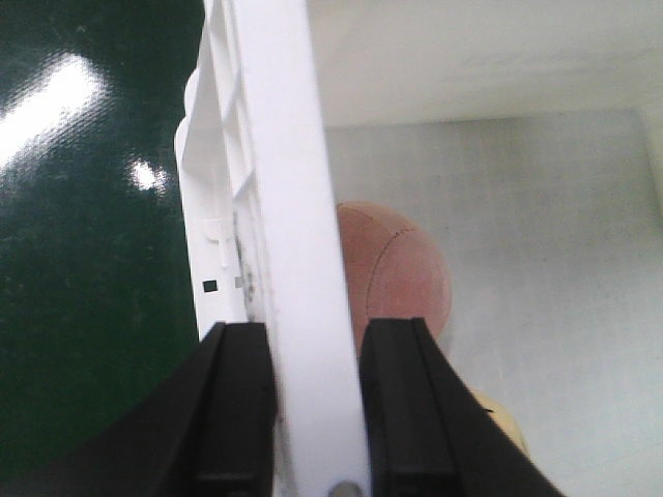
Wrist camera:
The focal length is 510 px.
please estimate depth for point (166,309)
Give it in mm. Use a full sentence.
The scene depth at point (166,309) is 338 mm.
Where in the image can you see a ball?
(398,268)
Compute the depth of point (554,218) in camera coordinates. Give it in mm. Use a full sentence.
Relative to the camera, point (554,218) sits at a depth of 381 mm.
